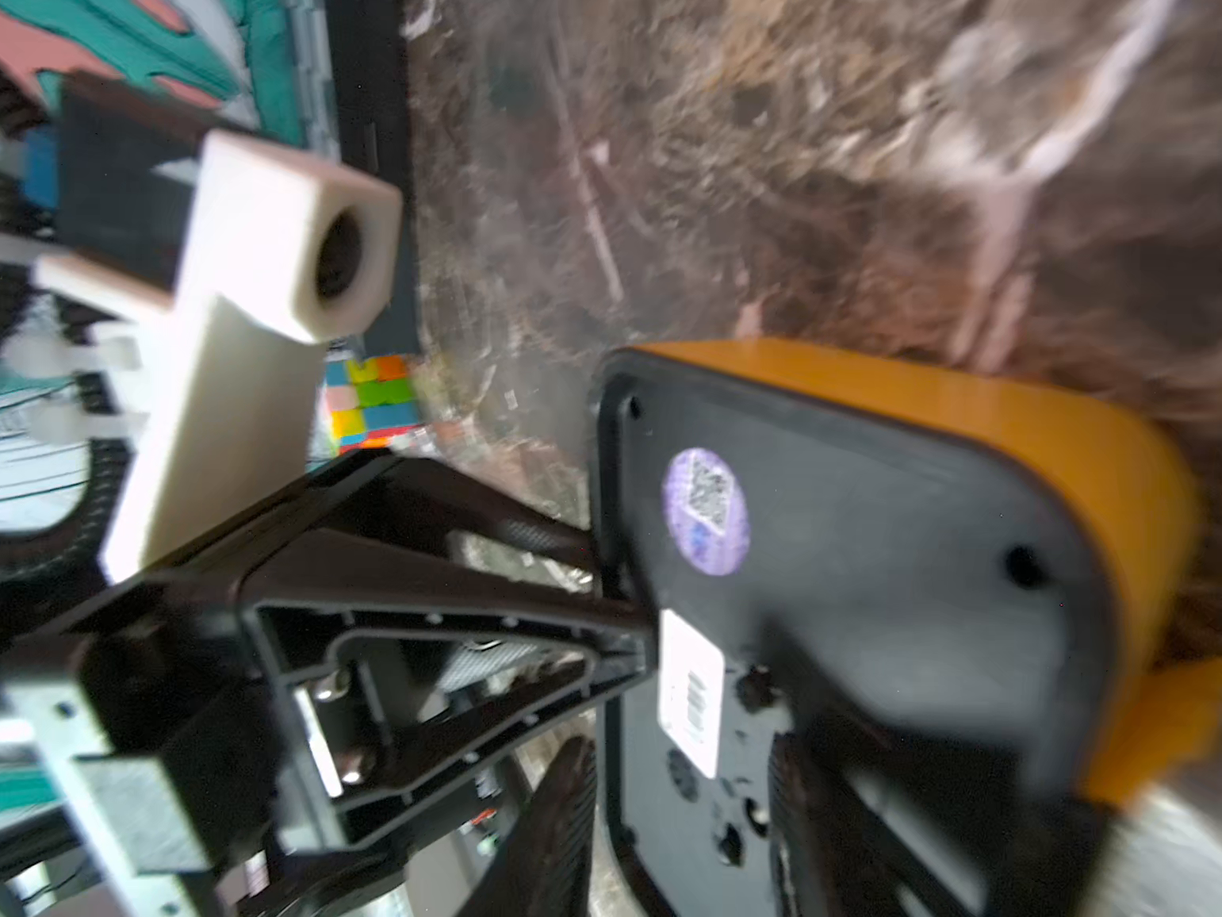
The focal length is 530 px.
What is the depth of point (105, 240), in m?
0.10
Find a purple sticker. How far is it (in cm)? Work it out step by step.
Location: (702, 495)
Opposite edges: (692, 448), (720, 575)
Apparent span = √((720 − 692)² + (575 − 448)²) = 130 px
Real span ≈ 2.3 cm
Distance = focal length × real span / apparent span = 530 × 2.3 / 130 = 9.4 cm
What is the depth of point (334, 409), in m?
0.38
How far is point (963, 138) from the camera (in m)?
0.09
